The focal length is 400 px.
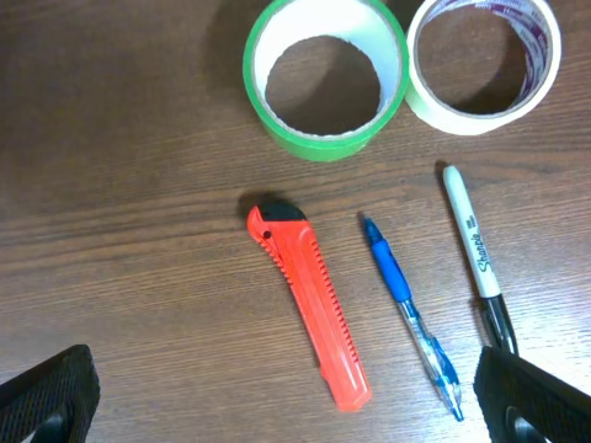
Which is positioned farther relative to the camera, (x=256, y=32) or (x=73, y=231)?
(x=73, y=231)

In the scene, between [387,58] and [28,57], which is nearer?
[387,58]

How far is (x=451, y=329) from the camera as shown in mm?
264

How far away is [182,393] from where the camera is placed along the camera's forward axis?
271 millimetres

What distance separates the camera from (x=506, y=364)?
0.277 feet

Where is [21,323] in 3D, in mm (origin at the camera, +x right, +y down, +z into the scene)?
(-191, 71, 274)

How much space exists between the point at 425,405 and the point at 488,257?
0.348ft

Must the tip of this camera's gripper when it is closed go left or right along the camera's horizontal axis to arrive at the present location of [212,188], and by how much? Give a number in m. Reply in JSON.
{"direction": "left", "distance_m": 0.054}

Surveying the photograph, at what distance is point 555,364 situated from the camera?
0.262 meters

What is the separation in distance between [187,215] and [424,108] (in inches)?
6.57

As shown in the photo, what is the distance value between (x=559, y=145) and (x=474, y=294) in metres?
0.111

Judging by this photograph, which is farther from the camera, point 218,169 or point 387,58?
point 218,169

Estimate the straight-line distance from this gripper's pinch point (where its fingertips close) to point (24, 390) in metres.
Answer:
0.053

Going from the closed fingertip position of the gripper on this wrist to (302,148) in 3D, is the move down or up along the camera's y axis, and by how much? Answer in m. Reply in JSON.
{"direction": "up", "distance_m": 0.076}

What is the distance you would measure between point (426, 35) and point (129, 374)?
30.3 centimetres

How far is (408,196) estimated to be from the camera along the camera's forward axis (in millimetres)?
263

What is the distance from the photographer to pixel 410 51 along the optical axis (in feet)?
0.776

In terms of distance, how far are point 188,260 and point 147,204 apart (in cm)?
4.7

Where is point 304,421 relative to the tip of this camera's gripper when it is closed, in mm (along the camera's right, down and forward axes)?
(8, 100, 173)

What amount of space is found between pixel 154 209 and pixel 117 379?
0.120 m

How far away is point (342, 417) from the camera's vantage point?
267mm

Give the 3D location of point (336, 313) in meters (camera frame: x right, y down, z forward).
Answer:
(0.026, 0.058, 0.255)

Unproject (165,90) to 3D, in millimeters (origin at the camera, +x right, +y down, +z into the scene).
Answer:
(-88, -89, 268)

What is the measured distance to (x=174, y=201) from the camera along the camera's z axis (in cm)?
26.9

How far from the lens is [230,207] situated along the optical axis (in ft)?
0.877
